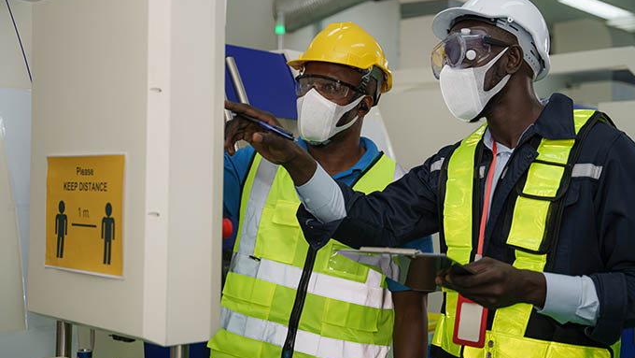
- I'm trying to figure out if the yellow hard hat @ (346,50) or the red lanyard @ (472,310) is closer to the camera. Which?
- That would be the red lanyard.
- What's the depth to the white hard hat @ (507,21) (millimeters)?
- Approximately 2262 millimeters.
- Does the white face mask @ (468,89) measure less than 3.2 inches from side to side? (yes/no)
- No
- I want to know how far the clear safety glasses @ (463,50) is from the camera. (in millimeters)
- Around 2277 millimeters.
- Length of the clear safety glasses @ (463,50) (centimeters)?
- Roughly 18.0 centimeters at its longest.
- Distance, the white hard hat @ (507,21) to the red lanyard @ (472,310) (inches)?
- Roughly 25.4 inches.
